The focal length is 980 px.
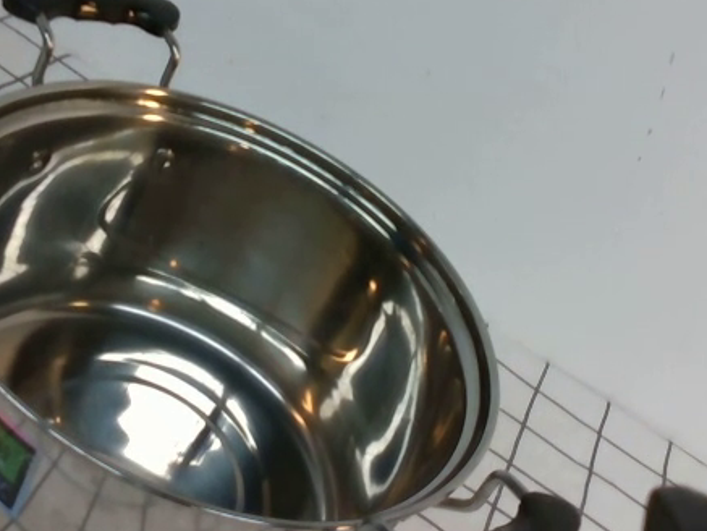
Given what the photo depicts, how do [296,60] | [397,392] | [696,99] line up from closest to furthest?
[397,392] → [696,99] → [296,60]

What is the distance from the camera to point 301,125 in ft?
2.137

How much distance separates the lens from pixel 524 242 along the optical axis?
638 millimetres

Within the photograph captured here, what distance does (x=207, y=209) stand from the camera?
0.468 meters

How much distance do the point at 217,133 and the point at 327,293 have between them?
0.310 ft

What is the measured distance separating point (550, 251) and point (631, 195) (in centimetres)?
6.3

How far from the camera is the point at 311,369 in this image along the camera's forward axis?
490mm

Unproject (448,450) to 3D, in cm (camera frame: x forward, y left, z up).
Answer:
(37.5, -3.6, -7.1)

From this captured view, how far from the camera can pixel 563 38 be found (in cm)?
57.0

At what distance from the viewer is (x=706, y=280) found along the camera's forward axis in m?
0.610

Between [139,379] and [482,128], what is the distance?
26.8cm

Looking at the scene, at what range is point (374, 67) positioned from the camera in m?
0.616

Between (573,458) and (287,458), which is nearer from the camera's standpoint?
(287,458)

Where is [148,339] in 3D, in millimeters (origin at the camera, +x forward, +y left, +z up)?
(484, 102, -37)

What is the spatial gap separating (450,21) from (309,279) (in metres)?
0.199

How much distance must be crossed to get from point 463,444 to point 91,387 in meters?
0.189

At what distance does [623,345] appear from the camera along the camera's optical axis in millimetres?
649

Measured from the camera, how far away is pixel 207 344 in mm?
494

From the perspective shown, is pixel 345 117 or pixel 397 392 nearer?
pixel 397 392

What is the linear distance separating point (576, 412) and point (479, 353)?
254mm

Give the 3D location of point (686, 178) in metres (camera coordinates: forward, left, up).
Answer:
(0.584, -0.194, 0.050)

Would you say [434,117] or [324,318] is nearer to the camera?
[324,318]

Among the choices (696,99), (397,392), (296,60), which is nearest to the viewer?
(397,392)
